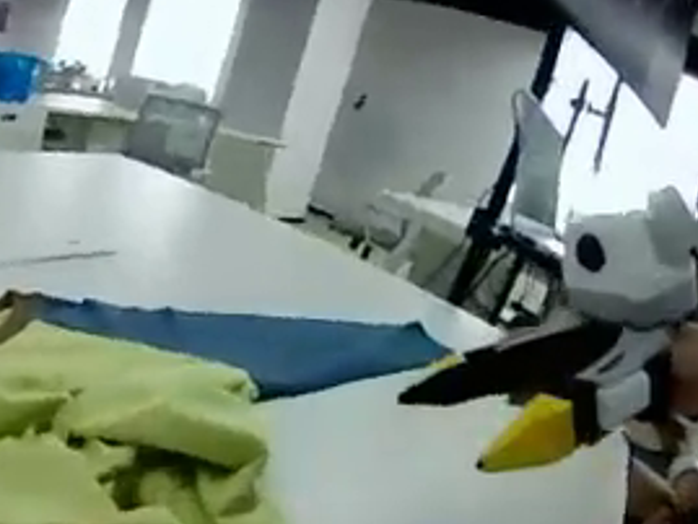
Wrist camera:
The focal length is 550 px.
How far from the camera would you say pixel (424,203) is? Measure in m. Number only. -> 2.63
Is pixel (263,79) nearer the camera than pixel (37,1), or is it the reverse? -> pixel (263,79)
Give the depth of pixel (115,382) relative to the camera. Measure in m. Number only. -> 0.28
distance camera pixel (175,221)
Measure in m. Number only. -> 0.78
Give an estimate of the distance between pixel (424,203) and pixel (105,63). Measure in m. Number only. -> 5.01
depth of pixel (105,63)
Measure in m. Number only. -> 5.85
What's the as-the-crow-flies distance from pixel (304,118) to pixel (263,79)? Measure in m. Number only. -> 0.48
